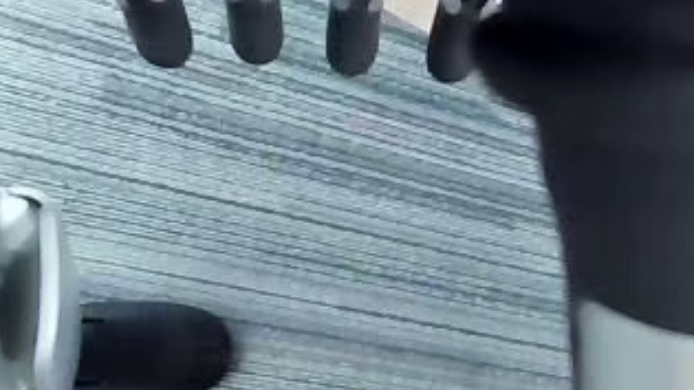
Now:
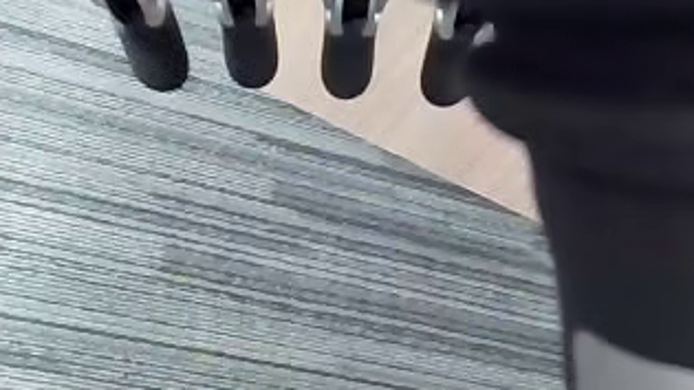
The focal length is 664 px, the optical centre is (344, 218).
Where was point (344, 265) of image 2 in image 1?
[294, 107]
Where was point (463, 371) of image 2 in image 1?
[410, 215]
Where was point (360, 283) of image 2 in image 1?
[310, 126]
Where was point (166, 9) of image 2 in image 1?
on the gripper
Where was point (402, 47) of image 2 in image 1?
out of view
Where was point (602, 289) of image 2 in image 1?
on the gripper
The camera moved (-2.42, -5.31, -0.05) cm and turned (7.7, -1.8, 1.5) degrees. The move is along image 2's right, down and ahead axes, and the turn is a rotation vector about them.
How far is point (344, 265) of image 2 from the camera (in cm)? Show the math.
In image 1: (294, 107)
Lens distortion: small
Corrected for the turn = (294, 107) rotated by (-7.7, 1.8, -1.5) degrees = (314, 198)
Disparity in y = 198 - 265 = -67 px
Pixels from centre = 198 - 218 = -20 px
Depth = (focal length × move down - pixels from centre × move ahead) / disparity = (664 × (-5.31) - (-20) × (-0.05)) / (-67) = (-3525.84 - 1) / (-67) = -3526.84 / (-67) = 52.6 cm
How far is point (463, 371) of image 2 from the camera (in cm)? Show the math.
In image 1: (410, 215)
Lens distortion: small
Corrected for the turn = (410, 215) rotated by (-7.7, 1.8, -1.5) degrees = (433, 303)
Disparity in y = 303 - 371 = -68 px
Pixels from centre = 303 - 218 = 85 px
Depth = (focal length × move down - pixels from centre × move ahead) / disparity = (664 × (-5.31) - 85 × (-0.05)) / (-68) = (-3525.84 - (-4.25)) / (-68) = -3521.59 / (-68) = 51.8 cm
